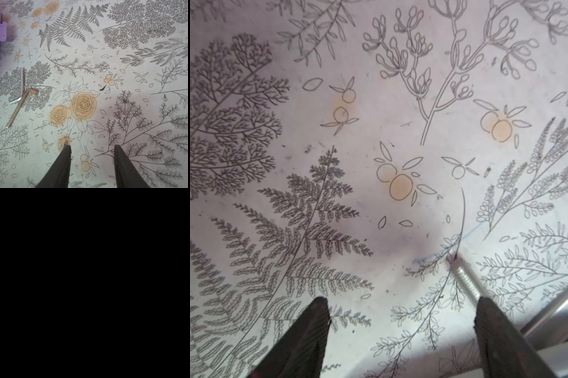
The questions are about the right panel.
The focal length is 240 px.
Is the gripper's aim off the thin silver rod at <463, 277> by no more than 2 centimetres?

No.

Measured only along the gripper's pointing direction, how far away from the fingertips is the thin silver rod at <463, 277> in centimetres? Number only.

3.3

